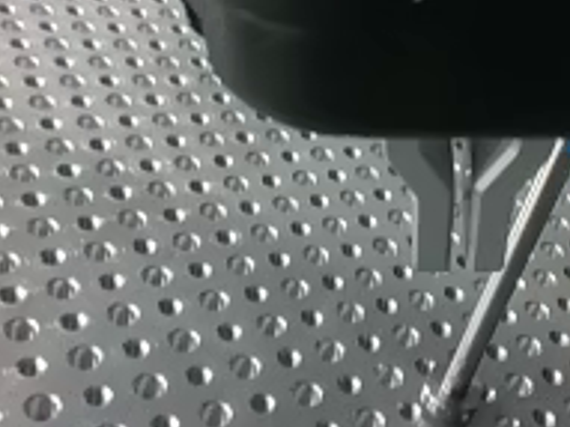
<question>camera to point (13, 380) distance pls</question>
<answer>25.4cm</answer>
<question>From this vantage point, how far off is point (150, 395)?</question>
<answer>26.2cm</answer>
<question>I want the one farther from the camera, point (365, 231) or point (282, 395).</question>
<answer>point (365, 231)</answer>
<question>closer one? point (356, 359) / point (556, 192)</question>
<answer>point (556, 192)</answer>
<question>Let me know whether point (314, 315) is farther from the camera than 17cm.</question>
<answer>yes</answer>
